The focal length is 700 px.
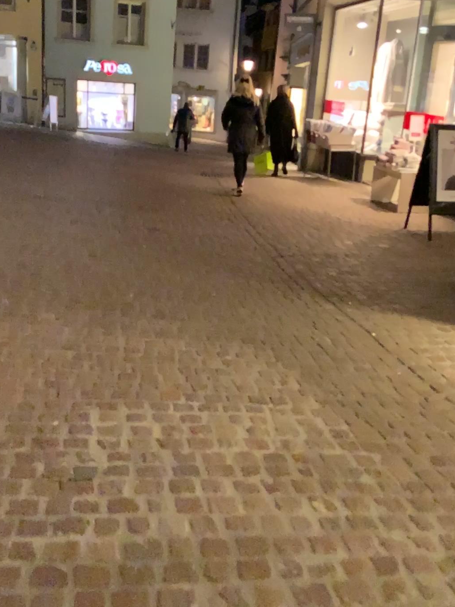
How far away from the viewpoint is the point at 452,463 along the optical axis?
109 inches

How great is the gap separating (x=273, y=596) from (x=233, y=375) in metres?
1.50

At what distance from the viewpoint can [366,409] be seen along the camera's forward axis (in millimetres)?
3162

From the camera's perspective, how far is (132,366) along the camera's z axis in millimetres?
3343

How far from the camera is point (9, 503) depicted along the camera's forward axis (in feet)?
7.17

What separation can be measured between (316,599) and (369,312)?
109 inches

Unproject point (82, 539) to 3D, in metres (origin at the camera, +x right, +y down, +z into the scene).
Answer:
(-0.42, 0.68, 2.06)

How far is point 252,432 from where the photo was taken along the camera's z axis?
2.83 metres

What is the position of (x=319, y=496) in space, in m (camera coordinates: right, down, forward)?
(0.31, 0.65, 2.43)

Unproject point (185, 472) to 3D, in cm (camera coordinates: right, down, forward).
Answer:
(-14, 59, 248)

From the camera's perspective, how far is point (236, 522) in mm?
2227

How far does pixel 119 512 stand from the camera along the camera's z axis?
221 cm

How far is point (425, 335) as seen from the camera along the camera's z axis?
417 centimetres

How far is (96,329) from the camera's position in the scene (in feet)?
12.2

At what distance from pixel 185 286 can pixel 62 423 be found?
2.08 metres
